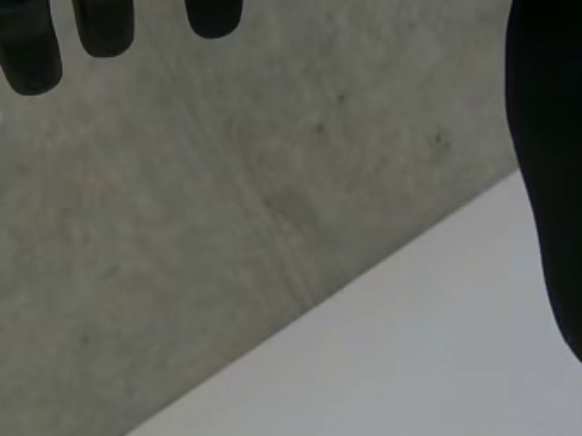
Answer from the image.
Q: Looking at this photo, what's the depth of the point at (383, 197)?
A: Seen from the camera, the point at (383, 197) lies at a depth of 73.3 centimeters.
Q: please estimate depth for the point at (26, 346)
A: Along the camera's viewing axis, the point at (26, 346) is 60.6 centimeters out.
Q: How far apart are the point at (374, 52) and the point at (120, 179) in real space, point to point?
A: The distance separating the point at (374, 52) and the point at (120, 179) is roughly 29.1 centimeters.
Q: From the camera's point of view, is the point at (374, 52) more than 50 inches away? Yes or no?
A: No.
